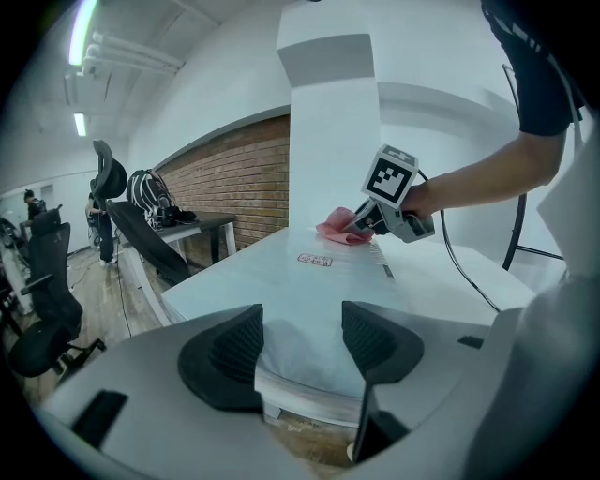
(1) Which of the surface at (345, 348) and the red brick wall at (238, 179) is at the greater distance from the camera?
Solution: The red brick wall at (238, 179), it's more distant.
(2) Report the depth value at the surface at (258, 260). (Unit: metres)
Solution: Roughly 0.160 m from the viewpoint.
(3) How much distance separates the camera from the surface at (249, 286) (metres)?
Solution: 0.126 m, roughly.
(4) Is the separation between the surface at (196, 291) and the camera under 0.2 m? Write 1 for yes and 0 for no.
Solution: 1
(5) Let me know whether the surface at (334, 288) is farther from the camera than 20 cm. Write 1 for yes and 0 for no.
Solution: 0
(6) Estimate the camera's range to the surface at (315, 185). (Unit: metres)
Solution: Maybe 0.631 m.
